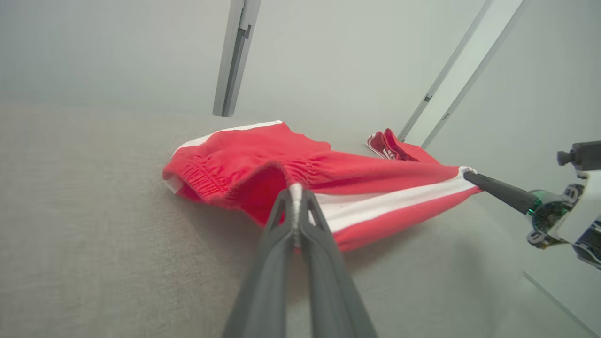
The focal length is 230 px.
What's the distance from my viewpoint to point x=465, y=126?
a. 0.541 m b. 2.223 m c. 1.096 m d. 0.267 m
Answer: c.
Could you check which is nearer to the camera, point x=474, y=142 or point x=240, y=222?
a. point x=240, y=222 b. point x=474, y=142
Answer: a.
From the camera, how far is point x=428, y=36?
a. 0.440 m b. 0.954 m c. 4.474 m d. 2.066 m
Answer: b.
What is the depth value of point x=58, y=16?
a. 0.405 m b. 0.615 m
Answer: a.
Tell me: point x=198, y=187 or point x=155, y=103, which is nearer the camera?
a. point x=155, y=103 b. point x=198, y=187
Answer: b.
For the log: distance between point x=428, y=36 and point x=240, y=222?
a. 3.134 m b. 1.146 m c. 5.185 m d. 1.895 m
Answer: b.
